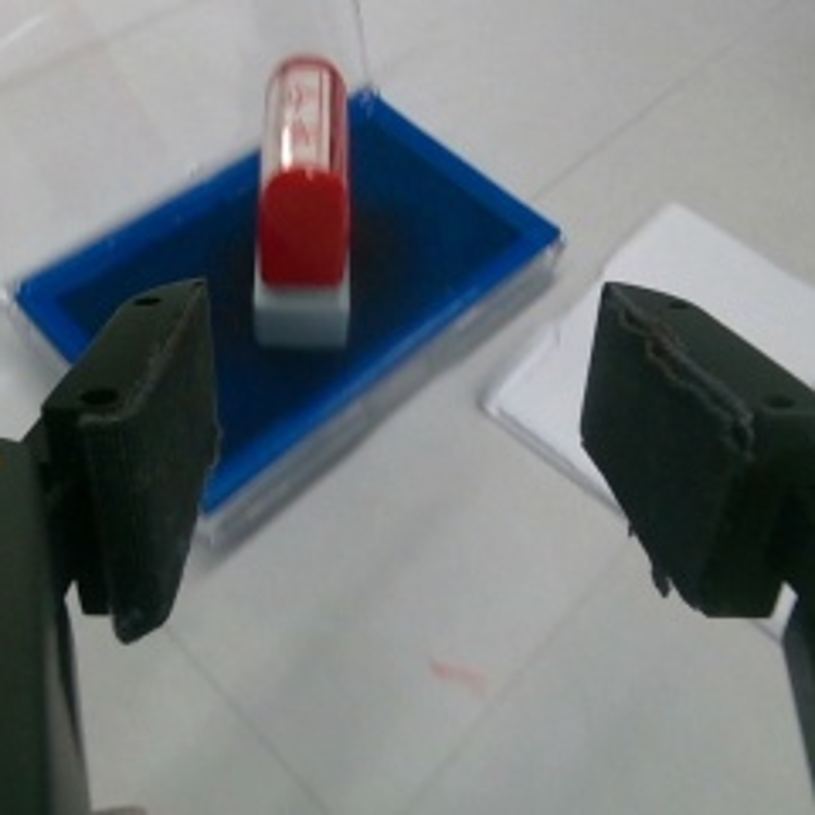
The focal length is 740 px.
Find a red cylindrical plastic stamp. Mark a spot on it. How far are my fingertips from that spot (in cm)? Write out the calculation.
Where the fingertips would meet: at (385, 375), depth ≈ 10.8 cm
Red cylindrical plastic stamp: at (307, 212), depth ≈ 16.6 cm
Ahead = object depth − fingertip depth = 16.6 − 10.8 = 5.8 cm
Right of the fingertips ≈ -1.5 cm
Down from the fingertips ≈ -3.9 cm
Distance = √(ahead² + right² + down²) = √(5.8² + (-1.5)² + (-3.9)²) = 7.1 cm
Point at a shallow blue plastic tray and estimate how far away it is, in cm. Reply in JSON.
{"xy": [449, 236], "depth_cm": 21.7}
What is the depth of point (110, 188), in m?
0.236
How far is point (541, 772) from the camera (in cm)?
15.8
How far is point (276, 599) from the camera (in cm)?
17.3
